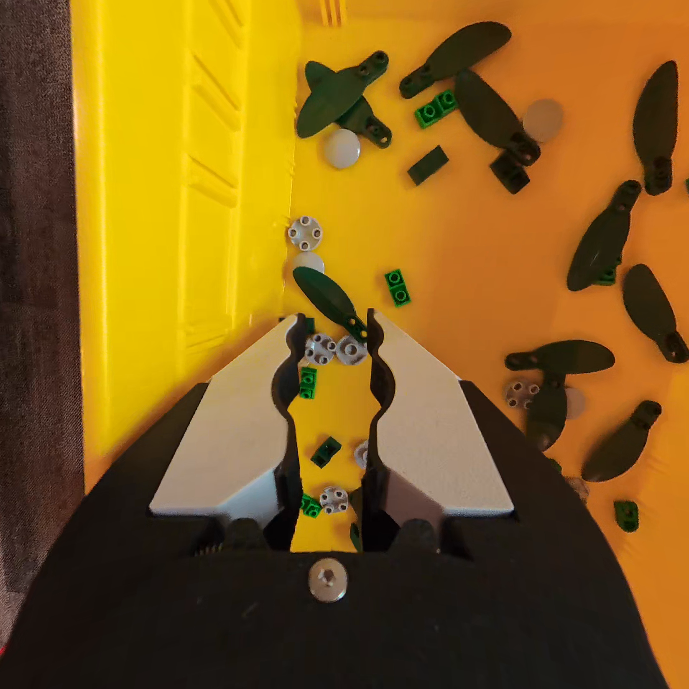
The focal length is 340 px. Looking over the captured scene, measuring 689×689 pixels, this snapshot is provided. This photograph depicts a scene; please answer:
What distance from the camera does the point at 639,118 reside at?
0.14m

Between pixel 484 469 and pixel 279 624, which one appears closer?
pixel 279 624

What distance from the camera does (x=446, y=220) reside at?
0.15m

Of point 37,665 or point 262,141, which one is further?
point 262,141

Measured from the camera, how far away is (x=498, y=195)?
0.15 metres

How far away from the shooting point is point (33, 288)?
94.5 cm

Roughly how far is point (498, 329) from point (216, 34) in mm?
148

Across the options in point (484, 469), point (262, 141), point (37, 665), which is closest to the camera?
point (37, 665)

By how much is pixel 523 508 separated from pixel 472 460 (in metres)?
0.01

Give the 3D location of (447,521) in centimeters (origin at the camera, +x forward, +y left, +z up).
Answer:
(6.3, -1.9, -3.3)

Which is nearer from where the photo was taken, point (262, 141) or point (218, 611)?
point (218, 611)

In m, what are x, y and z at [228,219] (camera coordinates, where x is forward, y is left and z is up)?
(0.111, 0.038, 0.041)

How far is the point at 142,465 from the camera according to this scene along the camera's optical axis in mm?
71

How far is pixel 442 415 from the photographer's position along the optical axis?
3.29 inches

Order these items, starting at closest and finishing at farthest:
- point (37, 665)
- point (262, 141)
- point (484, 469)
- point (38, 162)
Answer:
point (37, 665) < point (484, 469) < point (262, 141) < point (38, 162)

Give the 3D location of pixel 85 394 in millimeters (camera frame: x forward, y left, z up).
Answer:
(74, 57, -11)

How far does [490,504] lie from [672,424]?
0.489 ft

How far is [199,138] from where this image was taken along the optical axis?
9.1cm

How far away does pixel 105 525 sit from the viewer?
60mm

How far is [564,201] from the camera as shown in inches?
5.79

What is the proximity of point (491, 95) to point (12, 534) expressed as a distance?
65.94 inches

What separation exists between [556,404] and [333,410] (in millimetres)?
104

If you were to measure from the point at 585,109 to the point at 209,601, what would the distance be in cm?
20.1
